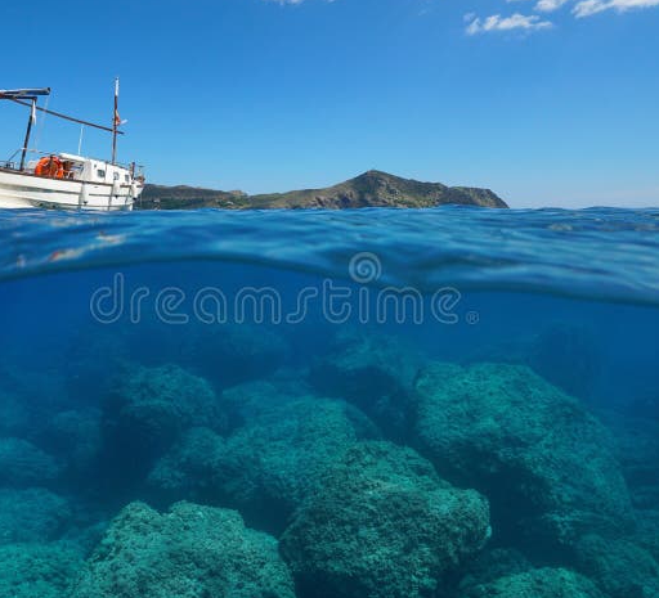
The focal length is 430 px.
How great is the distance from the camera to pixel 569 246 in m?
11.2

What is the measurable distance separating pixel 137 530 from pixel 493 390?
7067mm

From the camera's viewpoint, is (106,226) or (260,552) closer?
(260,552)

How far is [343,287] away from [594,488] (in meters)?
8.37

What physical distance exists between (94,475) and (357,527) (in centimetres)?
765

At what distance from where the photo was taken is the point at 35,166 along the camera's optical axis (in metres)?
21.3

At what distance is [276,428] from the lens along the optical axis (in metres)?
9.12

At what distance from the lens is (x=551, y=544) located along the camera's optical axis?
7505 millimetres

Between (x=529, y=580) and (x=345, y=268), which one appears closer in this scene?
(x=529, y=580)

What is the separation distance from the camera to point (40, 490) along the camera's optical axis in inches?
380

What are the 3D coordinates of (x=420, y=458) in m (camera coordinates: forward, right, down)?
(7.50, 1.44, 2.64)

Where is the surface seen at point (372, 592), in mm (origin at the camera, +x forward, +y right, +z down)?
(5229, 458, 3400)

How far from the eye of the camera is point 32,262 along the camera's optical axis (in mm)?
11098

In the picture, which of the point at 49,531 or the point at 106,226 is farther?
the point at 106,226

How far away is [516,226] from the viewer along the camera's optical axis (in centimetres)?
1234

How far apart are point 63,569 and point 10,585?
2.43 feet

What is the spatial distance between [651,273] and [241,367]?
1294 centimetres

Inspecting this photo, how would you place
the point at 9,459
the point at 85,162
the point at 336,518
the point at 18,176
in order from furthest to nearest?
the point at 85,162
the point at 18,176
the point at 9,459
the point at 336,518

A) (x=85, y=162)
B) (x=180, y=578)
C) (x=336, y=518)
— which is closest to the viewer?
(x=180, y=578)

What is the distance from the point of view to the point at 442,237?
11.3m

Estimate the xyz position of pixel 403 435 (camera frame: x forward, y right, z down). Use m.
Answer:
(10.46, 1.64, 3.16)

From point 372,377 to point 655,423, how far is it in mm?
10839

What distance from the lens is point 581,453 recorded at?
8810 mm
